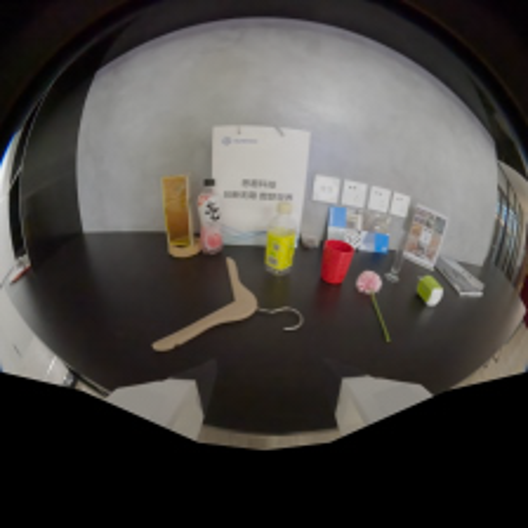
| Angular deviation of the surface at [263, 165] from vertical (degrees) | 4 degrees |
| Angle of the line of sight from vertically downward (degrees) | 60 degrees |
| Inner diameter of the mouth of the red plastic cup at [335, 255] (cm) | 6 centimetres |
